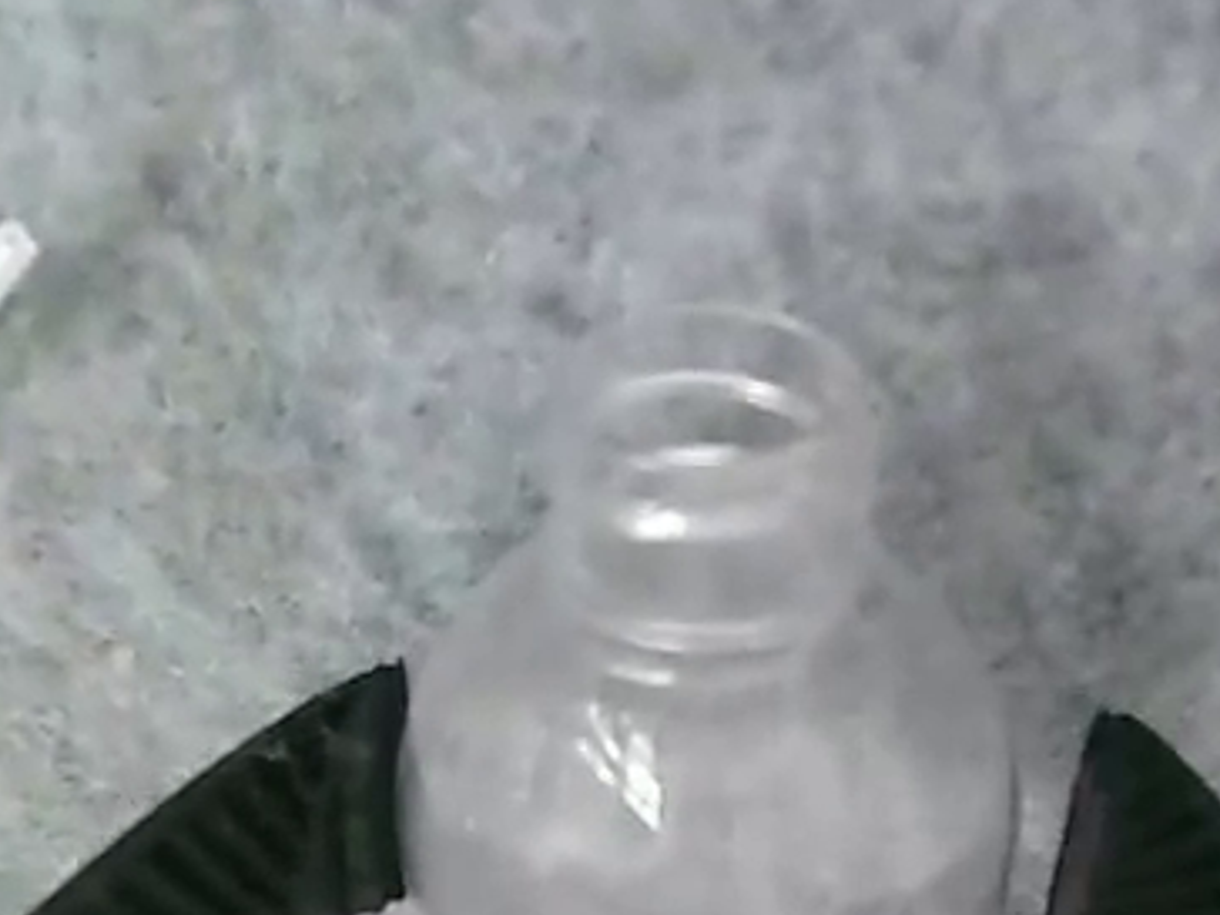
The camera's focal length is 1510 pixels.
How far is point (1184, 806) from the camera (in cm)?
11.0
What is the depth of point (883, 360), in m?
0.104
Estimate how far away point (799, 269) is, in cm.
10.1
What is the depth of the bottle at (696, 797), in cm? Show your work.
Actual span ≈ 4.7 cm
Edges: (403, 797), (1013, 797)
Span in the image = 1013 - 403 = 610 px
Depth = focal length × actual span / span in the image = 1510 × 4.7 / 610 = 11.6 cm
